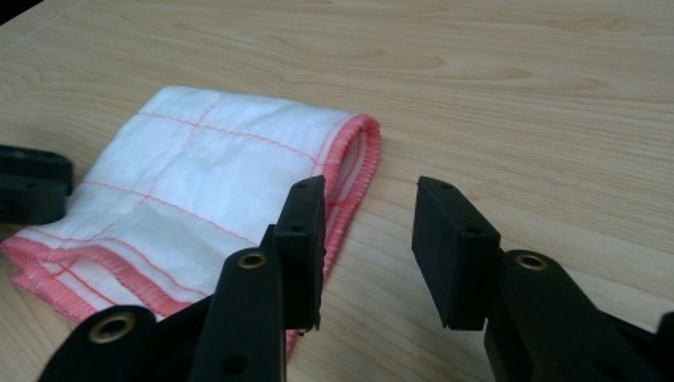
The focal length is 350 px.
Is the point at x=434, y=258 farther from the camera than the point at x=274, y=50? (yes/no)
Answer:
no
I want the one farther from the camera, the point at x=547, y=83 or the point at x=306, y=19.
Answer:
the point at x=306, y=19
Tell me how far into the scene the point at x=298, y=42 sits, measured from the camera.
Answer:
around 10.4 in
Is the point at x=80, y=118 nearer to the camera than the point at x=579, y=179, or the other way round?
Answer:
the point at x=579, y=179
